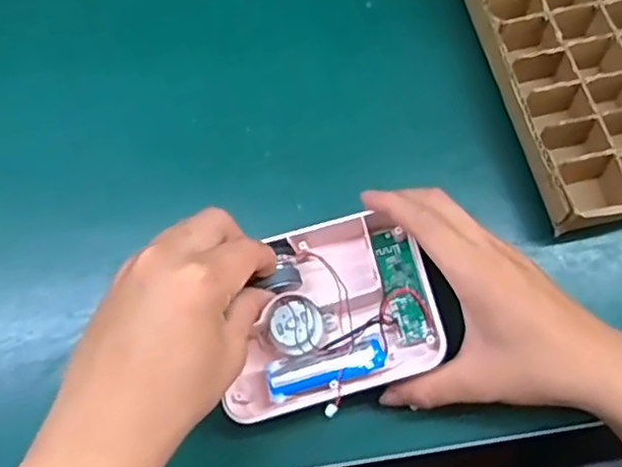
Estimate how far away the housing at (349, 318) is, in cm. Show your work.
Edge pixels: (222, 403), (447, 337)
Physical span: about 14.0 cm
Span in the image = sqrt((447 - 222)^2 + (403 - 337)^2) = 234 px
Focal length: about 620 px
Depth = focal length * physical span / span in the image = 620 * 14.0 / 234 = 37.1 cm
